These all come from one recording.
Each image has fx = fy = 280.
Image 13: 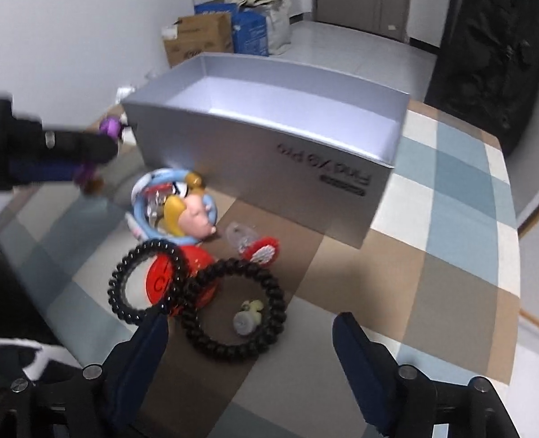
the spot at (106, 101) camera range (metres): 0.912
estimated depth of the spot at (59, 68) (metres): 0.659
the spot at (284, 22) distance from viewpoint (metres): 1.309
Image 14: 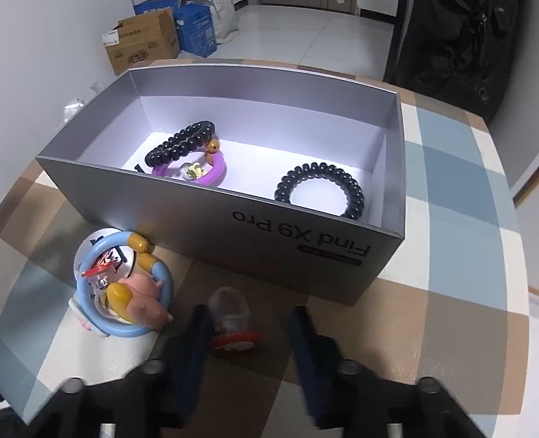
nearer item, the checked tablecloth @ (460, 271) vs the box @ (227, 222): box
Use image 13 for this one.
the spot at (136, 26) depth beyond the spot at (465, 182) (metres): 0.646
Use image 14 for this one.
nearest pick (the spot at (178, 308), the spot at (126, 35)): spot at (178, 308)
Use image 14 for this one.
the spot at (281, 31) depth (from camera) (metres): 1.422
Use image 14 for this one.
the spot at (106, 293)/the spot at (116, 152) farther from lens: spot at (116, 152)
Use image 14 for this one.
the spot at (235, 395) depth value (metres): 0.103
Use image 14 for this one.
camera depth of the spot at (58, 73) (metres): 0.702
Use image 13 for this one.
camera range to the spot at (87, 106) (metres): 0.846
